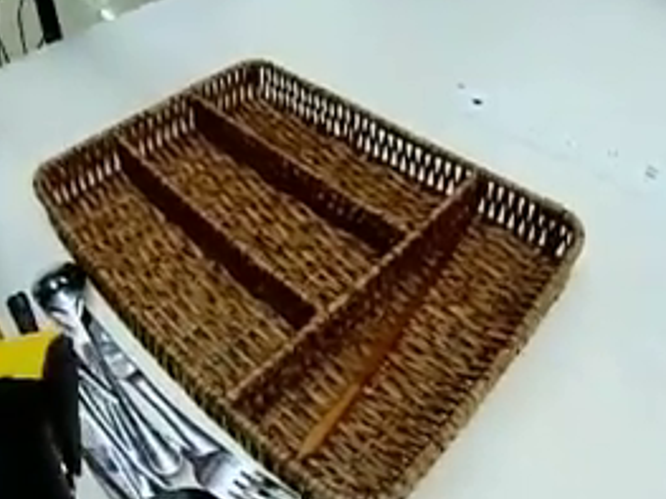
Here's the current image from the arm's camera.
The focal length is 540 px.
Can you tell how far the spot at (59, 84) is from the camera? About 55.9 cm
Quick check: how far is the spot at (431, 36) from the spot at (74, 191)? About 46.5 cm
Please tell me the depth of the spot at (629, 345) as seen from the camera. About 33.6 cm
